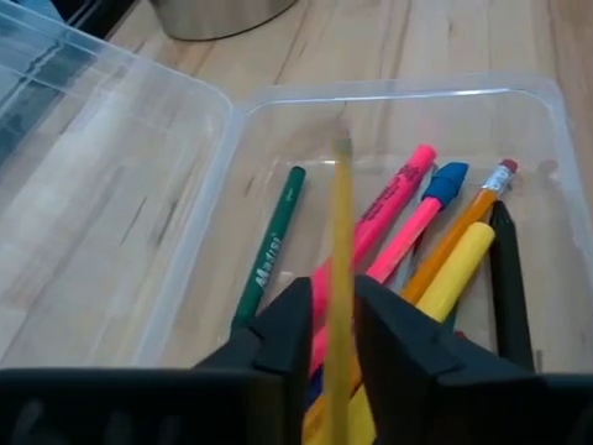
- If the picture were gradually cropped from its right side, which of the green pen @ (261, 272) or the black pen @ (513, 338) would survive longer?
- The green pen.
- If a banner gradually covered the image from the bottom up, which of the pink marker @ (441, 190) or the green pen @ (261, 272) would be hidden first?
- The green pen.
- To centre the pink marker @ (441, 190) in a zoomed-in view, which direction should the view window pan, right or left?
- Right.
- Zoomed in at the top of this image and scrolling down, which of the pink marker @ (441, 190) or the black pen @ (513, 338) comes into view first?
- The pink marker.
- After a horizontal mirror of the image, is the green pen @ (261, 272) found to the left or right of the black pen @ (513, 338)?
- Right.
